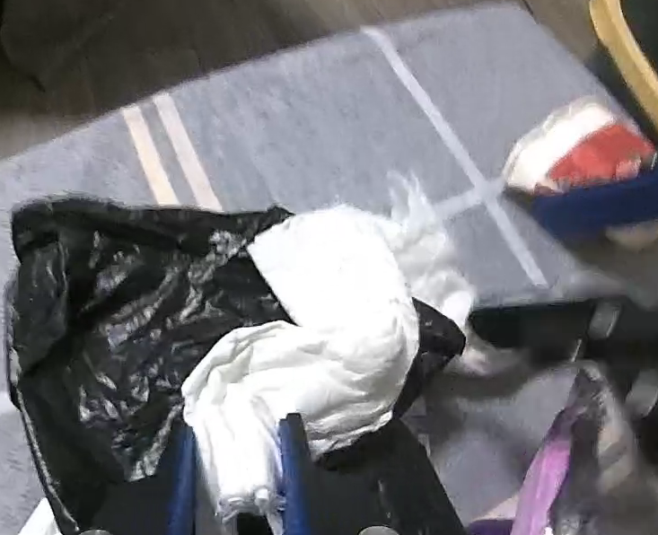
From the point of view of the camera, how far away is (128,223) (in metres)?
0.150

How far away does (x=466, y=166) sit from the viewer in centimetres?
24.7

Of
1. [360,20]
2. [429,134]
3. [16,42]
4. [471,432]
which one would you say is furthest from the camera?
[360,20]

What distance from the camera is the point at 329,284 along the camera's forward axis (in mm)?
148

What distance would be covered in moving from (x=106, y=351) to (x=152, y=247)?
34mm

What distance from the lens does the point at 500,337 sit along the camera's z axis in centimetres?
15.5

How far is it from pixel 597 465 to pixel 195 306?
6.68 inches

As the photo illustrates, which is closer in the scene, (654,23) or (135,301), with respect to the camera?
(135,301)

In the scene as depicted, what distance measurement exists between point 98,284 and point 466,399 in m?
0.137

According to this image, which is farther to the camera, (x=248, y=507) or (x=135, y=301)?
(x=135, y=301)

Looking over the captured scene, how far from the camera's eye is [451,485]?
185 millimetres

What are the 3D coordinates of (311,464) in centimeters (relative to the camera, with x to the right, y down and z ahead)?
(-0.3, 3.7, 9.9)

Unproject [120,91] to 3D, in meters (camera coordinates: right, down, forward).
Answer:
(-0.209, -0.186, 0.522)

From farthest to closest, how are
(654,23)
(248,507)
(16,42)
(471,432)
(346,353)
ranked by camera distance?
(16,42), (654,23), (471,432), (346,353), (248,507)

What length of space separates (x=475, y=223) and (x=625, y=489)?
13.1cm

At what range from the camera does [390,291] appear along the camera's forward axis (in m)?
0.147

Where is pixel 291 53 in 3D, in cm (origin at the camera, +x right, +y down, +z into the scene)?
(-1.6, -10.5, 25.8)

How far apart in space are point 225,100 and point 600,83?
0.221 m

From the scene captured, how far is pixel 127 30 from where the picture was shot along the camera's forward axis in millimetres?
564

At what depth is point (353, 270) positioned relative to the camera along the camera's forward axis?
151mm

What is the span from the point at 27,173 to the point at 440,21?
0.759 feet

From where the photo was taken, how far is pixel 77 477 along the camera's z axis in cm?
11.3

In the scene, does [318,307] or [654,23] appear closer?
[318,307]
